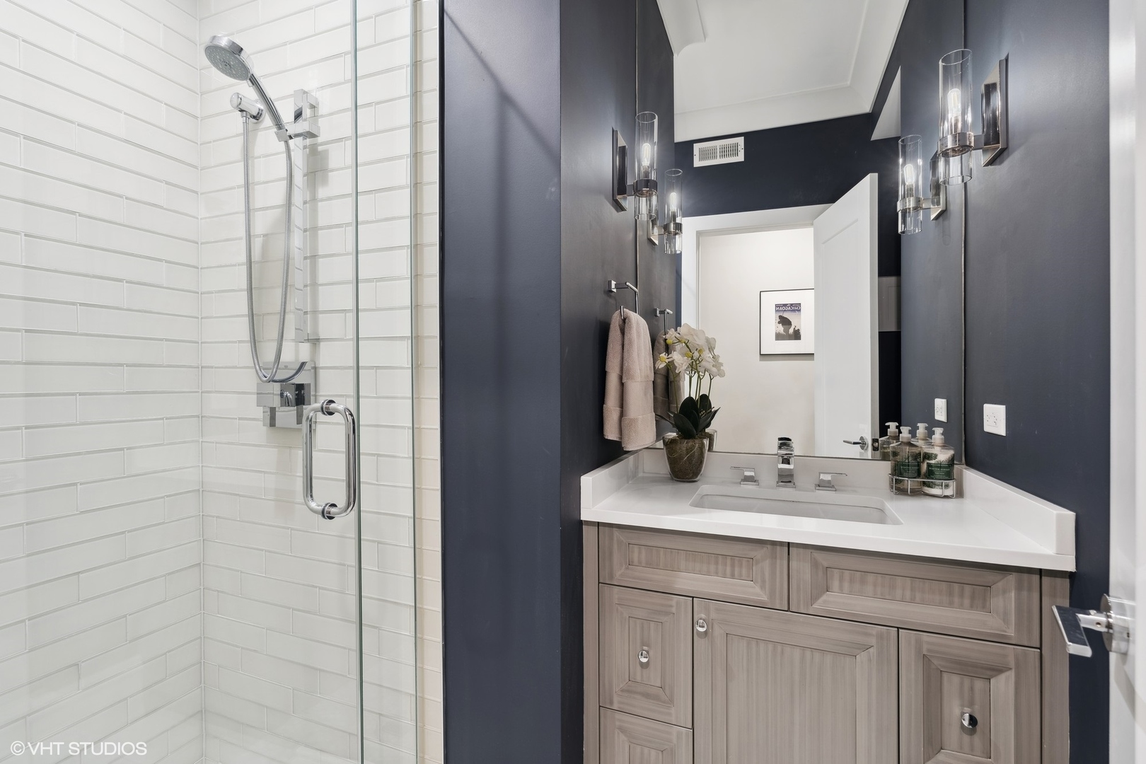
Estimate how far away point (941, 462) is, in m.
1.362
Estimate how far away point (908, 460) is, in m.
1.386
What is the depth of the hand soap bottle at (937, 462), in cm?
139.5
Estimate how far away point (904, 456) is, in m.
1.386
